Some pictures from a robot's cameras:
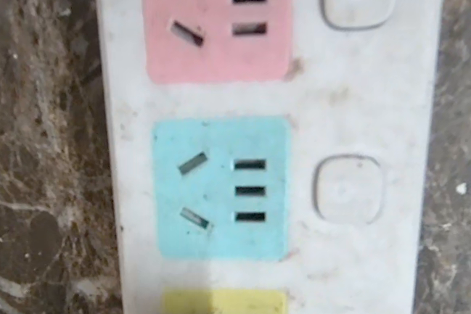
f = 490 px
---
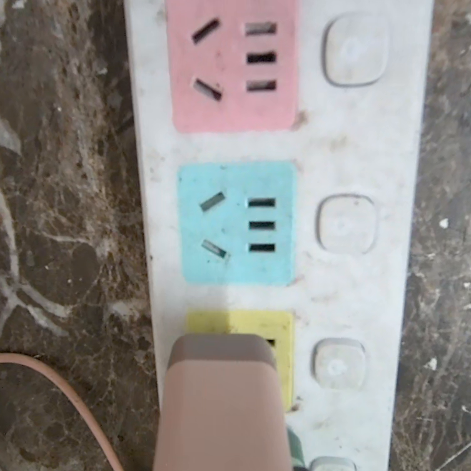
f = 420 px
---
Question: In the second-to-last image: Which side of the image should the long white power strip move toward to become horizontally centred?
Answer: left

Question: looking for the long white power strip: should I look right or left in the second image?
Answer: right

